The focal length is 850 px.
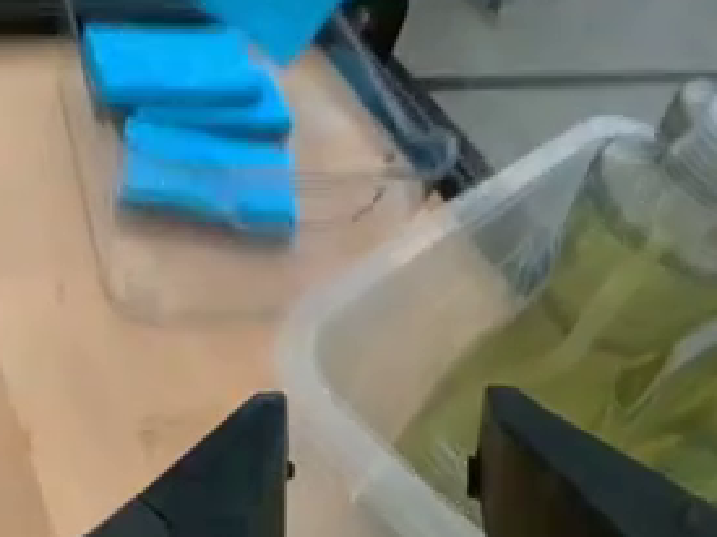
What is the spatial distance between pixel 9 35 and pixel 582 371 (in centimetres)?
45.3

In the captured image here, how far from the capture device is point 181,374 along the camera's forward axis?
0.397 m

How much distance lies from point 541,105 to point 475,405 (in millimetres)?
2467

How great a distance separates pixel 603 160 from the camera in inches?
10.27

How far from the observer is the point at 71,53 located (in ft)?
1.828

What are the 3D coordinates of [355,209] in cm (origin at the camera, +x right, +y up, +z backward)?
(-0.3, 3.7, -53.2)

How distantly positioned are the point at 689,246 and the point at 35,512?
25.8cm

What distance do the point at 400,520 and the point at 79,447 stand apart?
7.49 inches

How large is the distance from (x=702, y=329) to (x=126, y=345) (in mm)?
258

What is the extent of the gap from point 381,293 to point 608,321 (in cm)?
7.0

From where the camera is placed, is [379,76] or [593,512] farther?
[379,76]

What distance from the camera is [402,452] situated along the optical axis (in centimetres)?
34.1

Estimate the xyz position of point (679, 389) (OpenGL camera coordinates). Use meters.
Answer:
(0.098, -0.038, -0.268)

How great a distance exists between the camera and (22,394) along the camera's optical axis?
1.182 ft

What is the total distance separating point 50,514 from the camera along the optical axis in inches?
12.83

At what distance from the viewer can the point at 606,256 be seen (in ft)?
0.833

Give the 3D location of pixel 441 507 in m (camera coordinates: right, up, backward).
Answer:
(0.021, -0.061, -0.215)

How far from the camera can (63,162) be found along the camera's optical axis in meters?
0.479

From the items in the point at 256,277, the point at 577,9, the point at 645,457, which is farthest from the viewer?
the point at 577,9

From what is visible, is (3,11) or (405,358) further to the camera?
(3,11)

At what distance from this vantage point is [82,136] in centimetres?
49.8

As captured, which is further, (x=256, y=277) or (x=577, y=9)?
(x=577, y=9)

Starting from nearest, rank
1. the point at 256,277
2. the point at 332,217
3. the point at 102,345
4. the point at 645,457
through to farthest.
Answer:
the point at 645,457 < the point at 102,345 < the point at 256,277 < the point at 332,217
